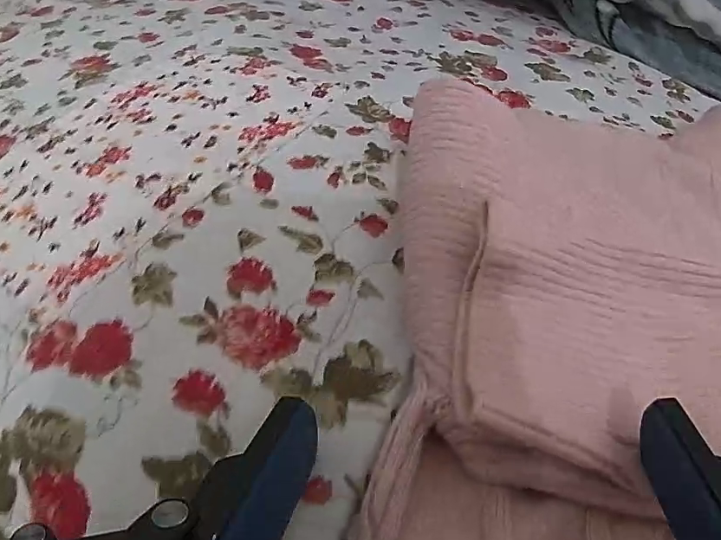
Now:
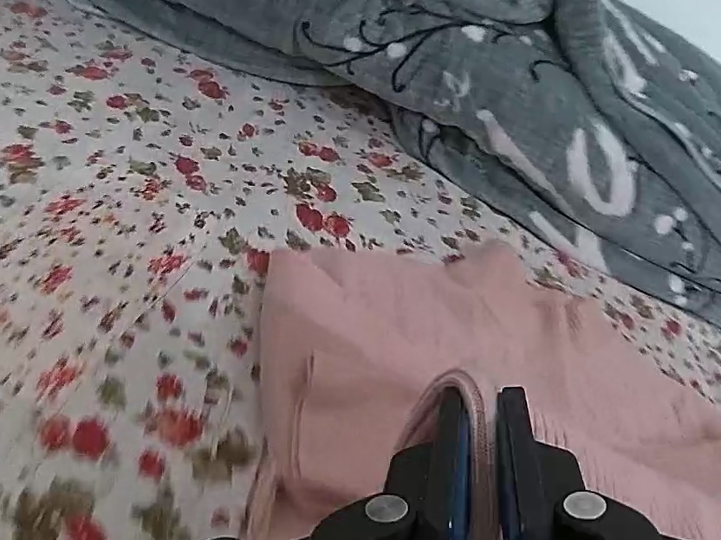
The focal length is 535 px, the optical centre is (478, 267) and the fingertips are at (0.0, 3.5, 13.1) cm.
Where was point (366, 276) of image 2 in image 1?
[561, 140]
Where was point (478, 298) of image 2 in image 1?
[717, 173]
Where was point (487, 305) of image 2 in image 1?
out of view
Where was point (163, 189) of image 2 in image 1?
[270, 66]
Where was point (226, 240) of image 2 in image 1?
[358, 107]
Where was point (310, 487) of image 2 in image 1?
[489, 438]
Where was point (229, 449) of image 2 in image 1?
[346, 372]
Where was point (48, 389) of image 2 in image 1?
[61, 286]
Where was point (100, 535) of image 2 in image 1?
[82, 500]
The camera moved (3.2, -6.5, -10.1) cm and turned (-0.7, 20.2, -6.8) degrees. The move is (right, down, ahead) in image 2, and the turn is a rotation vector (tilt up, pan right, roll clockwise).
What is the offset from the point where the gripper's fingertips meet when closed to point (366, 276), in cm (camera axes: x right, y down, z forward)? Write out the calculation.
In image 1: (561, 140)
Lens distortion: small
Without the rotation = (561, 140) rotated by (0.7, -20.2, 6.8) degrees = (386, 132)
Shift in y = 132 - 276 = -144 px
Pixels from centre = 132 - 267 = -135 px
Depth = (focal length * move down - pixels from centre * move ahead) / shift = (535 * (-6.5) - (-135) * (-10.1)) / (-144) = (-3477.5 - 1363.5) / (-144) = -4841 / (-144) = 33.6 cm
Right of the camera ≈ -7.2 cm
Down from the camera ≈ 0.6 cm
Offset = (right, down, depth) - fingertips = (-7.2, 0.6, 33.6) - (0.0, 3.5, 13.1) = (-7.2, -2.9, 20.5) cm
Between the fingers? no
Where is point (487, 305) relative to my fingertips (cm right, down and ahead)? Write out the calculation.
In image 1: out of view, so can't triangulate
Estimated depth ≈ 37.4 cm
Right of the camera = (x - centre x) * depth / focal length = (487 - 478) * 37.4 / 535 = 0.6 cm
Down from the camera = (y - centre y) * depth / focal length = (305 - 267) * 37.4 / 535 = 2.7 cm
Offset = (right, down, depth) - fingertips = (0.6, 2.7, 37.4) - (0.0, 3.5, 13.1) = (0.6, -0.8, 24.3) cm
Between the fingers? no
